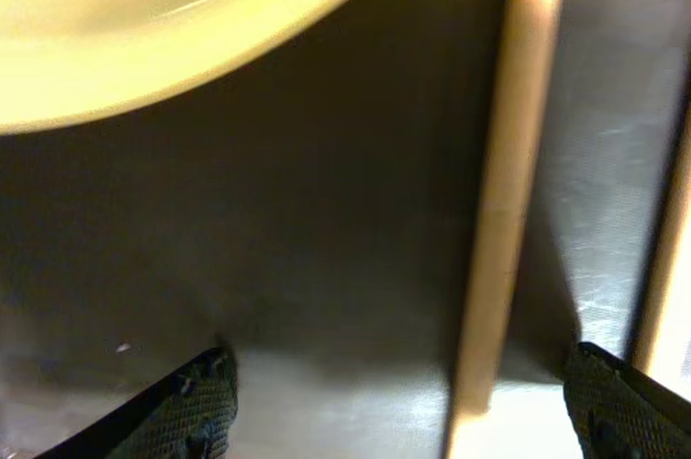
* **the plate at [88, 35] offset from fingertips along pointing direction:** 1.0 centimeters
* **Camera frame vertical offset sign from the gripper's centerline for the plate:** up
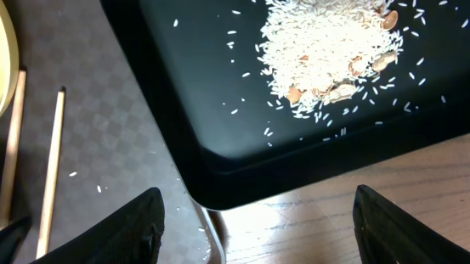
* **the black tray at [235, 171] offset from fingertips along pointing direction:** 12.7 centimeters
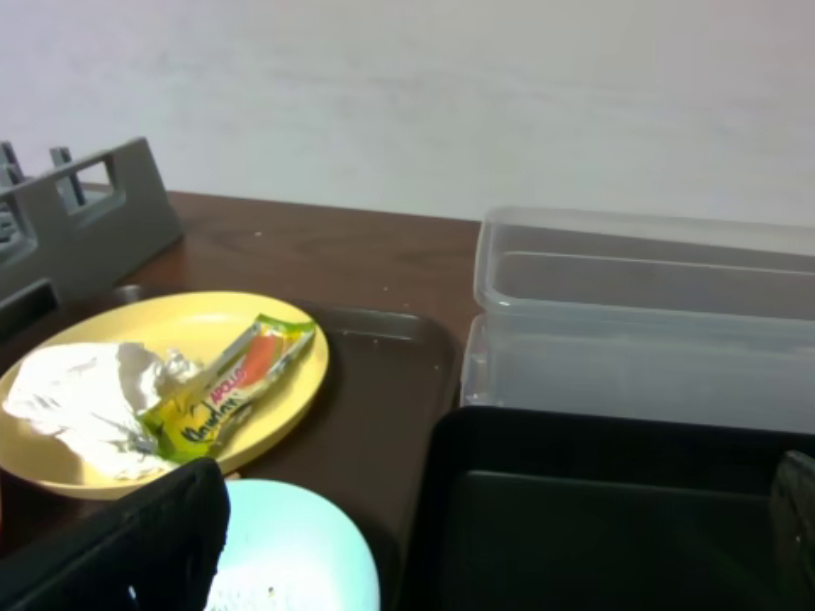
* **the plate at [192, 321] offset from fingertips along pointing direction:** 28.5 centimeters
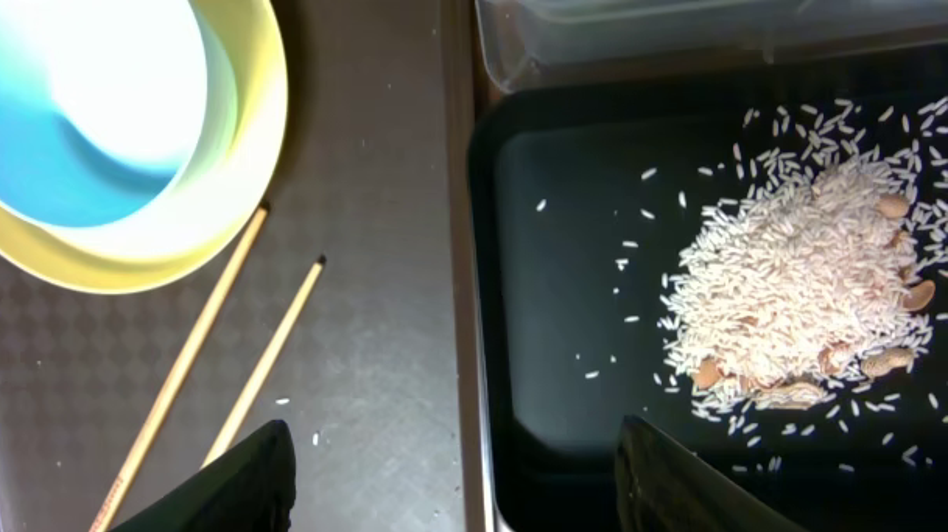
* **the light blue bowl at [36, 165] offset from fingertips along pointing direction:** 15.6 centimeters
